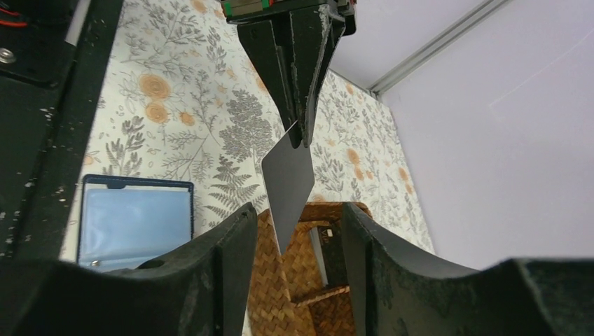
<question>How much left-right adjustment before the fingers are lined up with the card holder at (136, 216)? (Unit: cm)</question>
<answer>15.8 centimetres to the left</answer>
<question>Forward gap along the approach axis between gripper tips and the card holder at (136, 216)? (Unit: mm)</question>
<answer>72 millimetres</answer>
